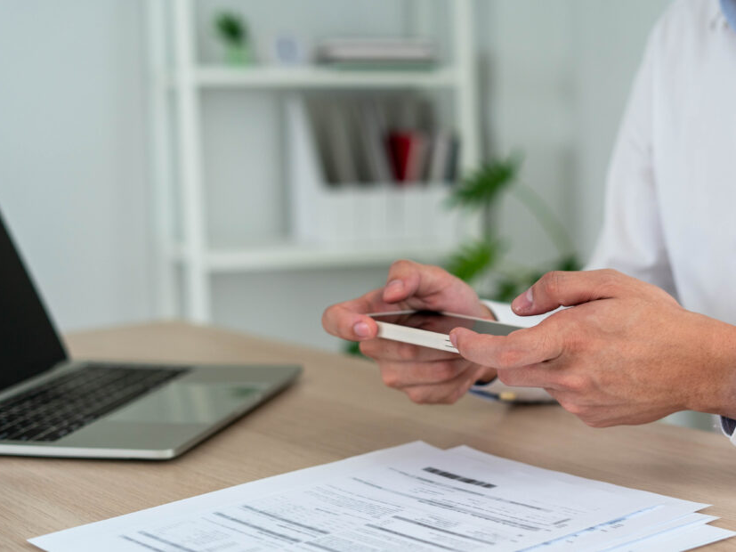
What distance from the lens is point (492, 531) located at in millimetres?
537

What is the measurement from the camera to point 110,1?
2.22 metres

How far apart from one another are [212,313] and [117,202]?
40 centimetres

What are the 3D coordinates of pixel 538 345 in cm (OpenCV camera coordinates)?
(12, 5, 60)

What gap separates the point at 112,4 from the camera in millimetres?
2223

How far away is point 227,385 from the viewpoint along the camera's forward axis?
3.06ft

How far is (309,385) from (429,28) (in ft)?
5.90

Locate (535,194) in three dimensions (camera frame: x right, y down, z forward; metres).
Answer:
(0.47, -0.23, 2.46)

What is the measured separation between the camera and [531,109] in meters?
2.43

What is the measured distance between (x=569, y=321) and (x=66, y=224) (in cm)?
184

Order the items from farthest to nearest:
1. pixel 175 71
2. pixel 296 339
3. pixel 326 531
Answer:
pixel 296 339, pixel 175 71, pixel 326 531

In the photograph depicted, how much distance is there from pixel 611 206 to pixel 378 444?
0.56m

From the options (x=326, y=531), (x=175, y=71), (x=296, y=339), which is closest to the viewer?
(x=326, y=531)

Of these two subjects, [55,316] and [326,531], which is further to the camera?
[55,316]

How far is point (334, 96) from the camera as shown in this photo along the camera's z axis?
96.6 inches

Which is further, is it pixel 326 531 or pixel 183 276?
pixel 183 276

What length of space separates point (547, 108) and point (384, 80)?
19.1 inches

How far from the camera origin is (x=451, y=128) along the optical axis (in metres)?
2.48

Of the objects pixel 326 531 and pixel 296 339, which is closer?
pixel 326 531

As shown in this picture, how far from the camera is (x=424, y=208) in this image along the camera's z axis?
229cm

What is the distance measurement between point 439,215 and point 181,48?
77 centimetres

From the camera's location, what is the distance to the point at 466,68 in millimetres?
2293

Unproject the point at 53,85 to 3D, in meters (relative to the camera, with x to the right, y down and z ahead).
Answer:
(-0.77, -0.47, 2.16)
